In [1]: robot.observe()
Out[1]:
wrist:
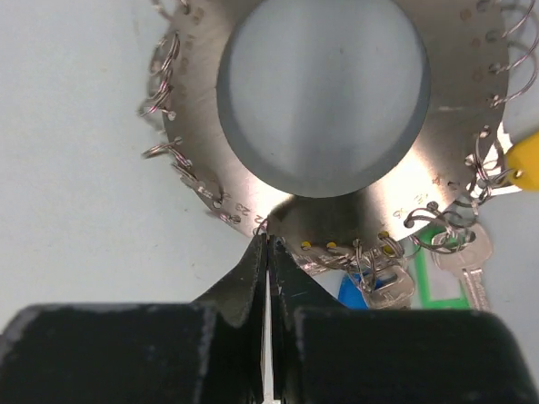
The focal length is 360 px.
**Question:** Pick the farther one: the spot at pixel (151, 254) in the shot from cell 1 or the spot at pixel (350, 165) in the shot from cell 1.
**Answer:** the spot at pixel (151, 254) in the shot from cell 1

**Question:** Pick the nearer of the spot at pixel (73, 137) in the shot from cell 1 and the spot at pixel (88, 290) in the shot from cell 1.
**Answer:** the spot at pixel (73, 137) in the shot from cell 1

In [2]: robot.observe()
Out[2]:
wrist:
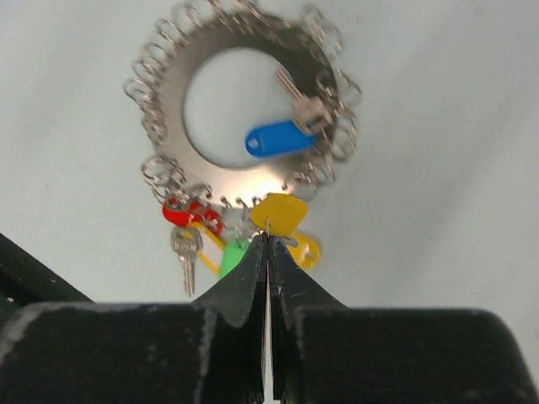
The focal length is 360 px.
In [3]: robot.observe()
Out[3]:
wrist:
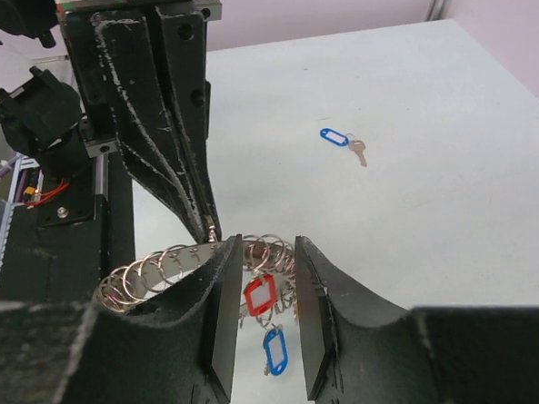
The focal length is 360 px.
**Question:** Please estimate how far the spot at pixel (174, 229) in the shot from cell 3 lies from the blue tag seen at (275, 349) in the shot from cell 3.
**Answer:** approx. 0.20 m

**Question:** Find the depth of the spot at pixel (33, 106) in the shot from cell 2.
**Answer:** approx. 0.29 m

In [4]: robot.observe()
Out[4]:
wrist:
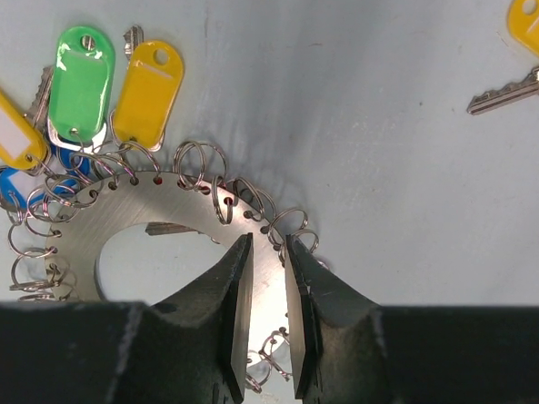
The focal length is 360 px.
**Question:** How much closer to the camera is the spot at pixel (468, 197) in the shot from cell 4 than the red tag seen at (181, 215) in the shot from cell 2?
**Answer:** 0.09 m

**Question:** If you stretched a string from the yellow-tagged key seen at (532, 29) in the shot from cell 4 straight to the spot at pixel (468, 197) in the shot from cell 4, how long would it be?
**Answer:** approx. 0.07 m

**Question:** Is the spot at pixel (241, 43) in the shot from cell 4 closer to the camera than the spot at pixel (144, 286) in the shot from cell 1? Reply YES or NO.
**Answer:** YES

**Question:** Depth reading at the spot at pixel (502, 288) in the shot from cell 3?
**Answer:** approx. 0.42 m

